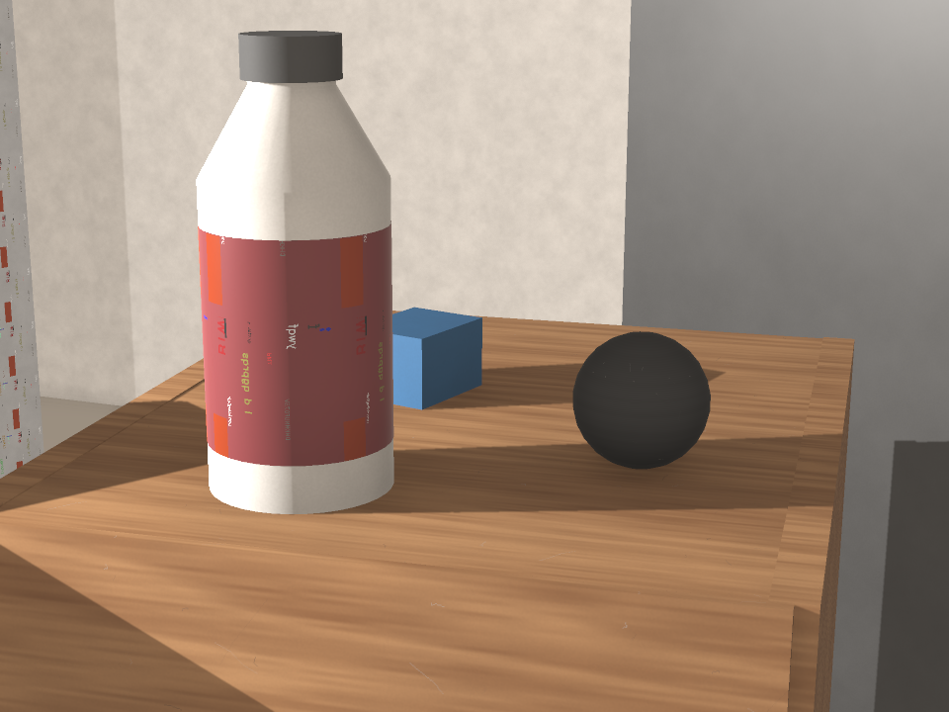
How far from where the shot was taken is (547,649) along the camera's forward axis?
1.371ft

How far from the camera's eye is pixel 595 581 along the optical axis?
0.414m

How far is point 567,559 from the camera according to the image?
43.0cm

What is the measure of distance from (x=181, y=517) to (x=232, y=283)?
71 millimetres

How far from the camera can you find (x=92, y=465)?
505 mm

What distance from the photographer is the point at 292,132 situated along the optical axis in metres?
0.443

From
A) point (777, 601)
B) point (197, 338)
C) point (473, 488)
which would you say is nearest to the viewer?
point (777, 601)

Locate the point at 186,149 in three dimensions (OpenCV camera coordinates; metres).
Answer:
(-0.749, -0.535, 4.063)

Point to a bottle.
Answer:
(296, 289)

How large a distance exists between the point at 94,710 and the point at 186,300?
3.778 m

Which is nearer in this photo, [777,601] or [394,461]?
[777,601]

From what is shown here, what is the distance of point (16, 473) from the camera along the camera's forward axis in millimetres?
496

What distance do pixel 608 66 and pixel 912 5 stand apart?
2.837m

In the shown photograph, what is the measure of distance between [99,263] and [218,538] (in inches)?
154.56

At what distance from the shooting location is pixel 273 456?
0.458 metres

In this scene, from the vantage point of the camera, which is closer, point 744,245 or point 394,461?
point 394,461

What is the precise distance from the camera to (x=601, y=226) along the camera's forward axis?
3718 mm

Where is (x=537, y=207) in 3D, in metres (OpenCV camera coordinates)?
(0.151, -0.358, 3.763)
